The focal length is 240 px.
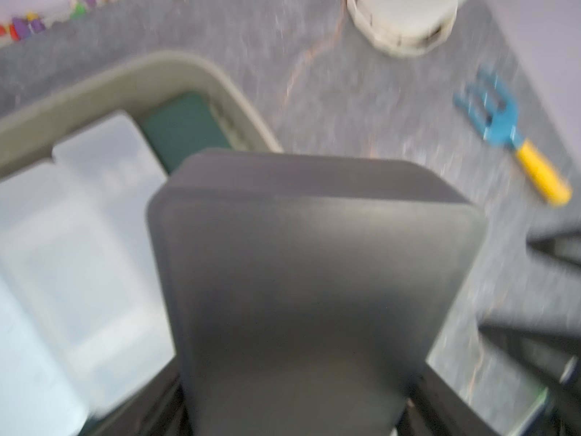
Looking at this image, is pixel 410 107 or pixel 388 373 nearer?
pixel 388 373

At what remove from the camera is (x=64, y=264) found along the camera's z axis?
0.205 m

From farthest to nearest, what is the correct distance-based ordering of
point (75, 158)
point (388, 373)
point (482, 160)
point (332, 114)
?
point (482, 160), point (332, 114), point (75, 158), point (388, 373)

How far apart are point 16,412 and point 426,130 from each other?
505mm

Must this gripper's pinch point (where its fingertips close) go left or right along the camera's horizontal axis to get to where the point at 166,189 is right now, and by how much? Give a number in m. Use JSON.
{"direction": "left", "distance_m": 0.022}

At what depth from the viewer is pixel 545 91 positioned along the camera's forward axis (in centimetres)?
39.3

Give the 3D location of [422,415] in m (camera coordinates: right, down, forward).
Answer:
(0.039, 0.055, 0.073)

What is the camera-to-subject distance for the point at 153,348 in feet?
0.700

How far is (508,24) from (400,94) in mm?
238

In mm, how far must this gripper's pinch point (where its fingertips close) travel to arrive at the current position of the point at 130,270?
185

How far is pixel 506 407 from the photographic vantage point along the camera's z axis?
340mm

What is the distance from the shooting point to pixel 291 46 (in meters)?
0.314

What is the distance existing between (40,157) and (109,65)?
0.394ft

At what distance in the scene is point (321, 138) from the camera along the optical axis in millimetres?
314

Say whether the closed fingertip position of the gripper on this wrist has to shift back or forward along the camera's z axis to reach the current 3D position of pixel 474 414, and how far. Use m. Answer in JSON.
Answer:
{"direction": "back", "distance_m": 0.033}

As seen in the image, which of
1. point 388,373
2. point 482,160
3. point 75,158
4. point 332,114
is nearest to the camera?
point 388,373

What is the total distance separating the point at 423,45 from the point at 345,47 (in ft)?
0.403

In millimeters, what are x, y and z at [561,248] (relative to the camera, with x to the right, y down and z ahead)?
(179, 19, 162)

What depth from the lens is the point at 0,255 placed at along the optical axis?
7.71 inches

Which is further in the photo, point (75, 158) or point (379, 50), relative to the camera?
point (379, 50)

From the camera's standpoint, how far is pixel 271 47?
30.8 centimetres

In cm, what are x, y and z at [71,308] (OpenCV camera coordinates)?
(-18.3, 7.0, 20.3)

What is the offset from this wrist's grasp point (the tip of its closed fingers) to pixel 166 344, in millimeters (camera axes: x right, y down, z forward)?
(-109, 54, 119)

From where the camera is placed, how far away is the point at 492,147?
14.39 inches

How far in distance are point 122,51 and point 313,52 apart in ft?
0.743

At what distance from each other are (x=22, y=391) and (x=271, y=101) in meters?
0.343

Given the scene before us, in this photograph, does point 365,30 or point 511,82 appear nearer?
point 365,30
